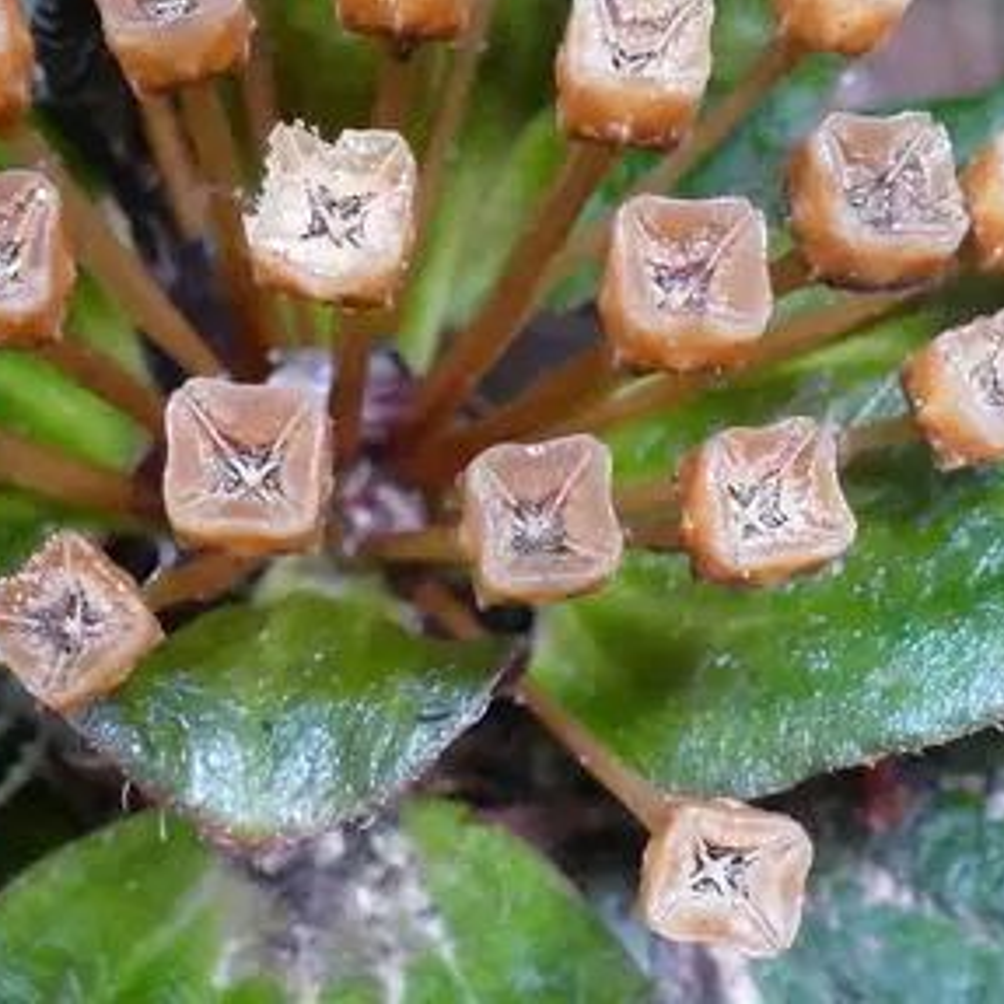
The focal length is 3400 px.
Can you measure the plant stem at (508, 292) to the square-shaped seed capsule at (991, 386)? Don't use digits.
Answer:
Nineteen millimetres
Let me know the depth of the square-shaped seed capsule at (991, 386). Don't use digits.
Answer:
One hundred twenty-eight millimetres
I'd like the distance from the camera to the plant stem at (508, 292). Don't use digits.
Answer:
One hundred thirty-four millimetres
